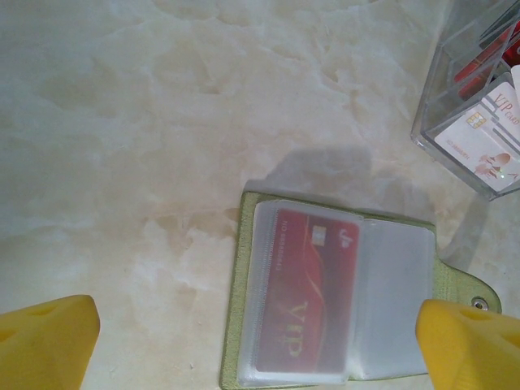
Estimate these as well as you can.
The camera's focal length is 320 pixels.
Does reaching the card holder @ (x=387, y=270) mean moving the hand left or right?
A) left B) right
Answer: B) right
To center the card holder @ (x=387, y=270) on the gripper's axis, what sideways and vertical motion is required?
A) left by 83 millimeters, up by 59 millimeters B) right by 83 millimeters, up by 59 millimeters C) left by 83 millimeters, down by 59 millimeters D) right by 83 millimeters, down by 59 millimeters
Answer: D) right by 83 millimeters, down by 59 millimeters
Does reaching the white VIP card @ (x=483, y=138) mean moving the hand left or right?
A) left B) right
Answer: B) right
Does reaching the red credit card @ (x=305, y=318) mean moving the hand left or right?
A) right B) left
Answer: A) right
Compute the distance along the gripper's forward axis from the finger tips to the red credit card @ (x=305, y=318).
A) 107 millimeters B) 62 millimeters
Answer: B) 62 millimeters
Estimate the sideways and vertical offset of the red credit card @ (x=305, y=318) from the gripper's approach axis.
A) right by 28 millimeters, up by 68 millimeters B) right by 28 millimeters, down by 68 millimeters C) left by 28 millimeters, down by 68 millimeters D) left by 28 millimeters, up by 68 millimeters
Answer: B) right by 28 millimeters, down by 68 millimeters
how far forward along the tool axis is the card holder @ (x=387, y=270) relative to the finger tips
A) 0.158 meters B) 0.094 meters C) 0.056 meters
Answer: B) 0.094 meters
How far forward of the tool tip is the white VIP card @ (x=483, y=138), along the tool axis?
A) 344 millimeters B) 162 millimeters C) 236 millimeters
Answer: B) 162 millimeters
